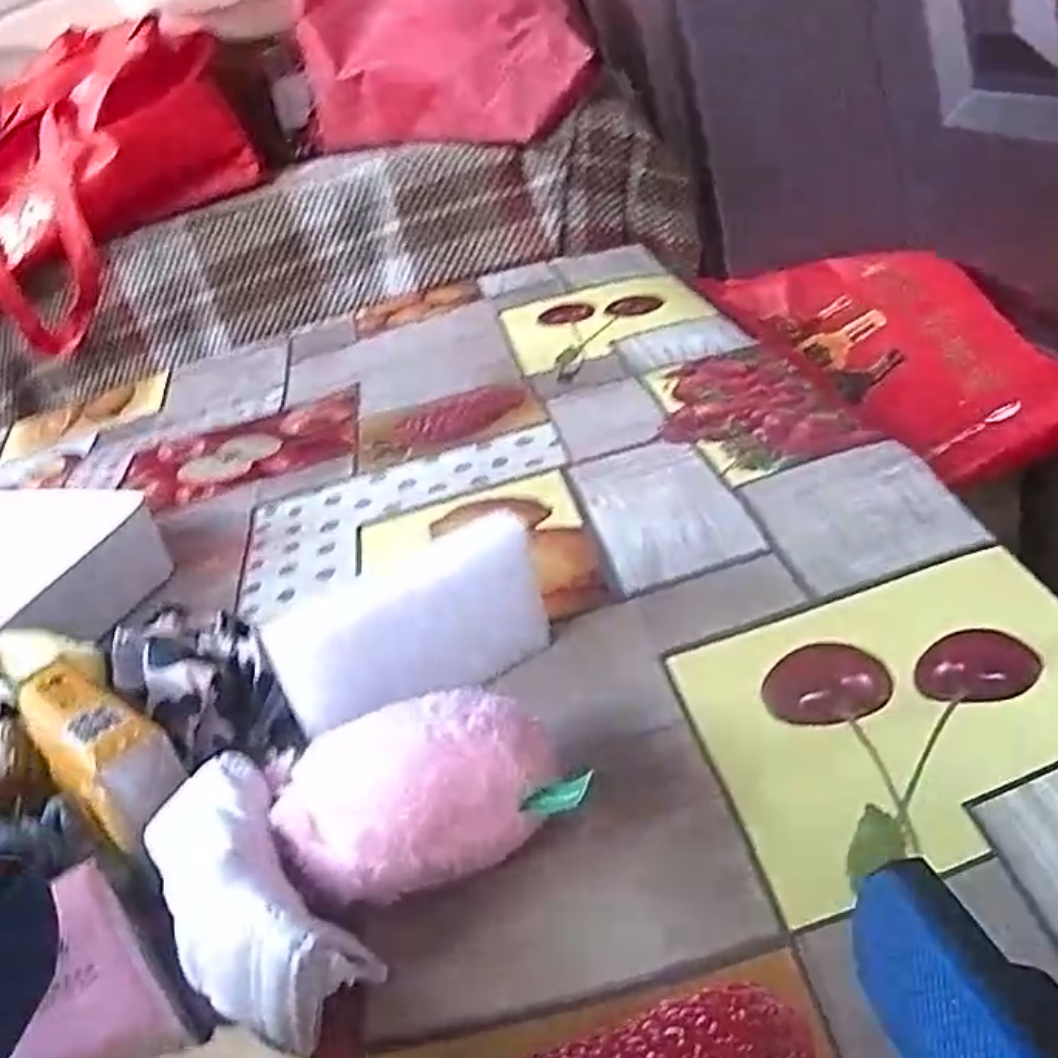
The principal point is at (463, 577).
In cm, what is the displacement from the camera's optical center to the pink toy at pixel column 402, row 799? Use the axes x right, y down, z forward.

[-1.3, 5.0, 22.3]

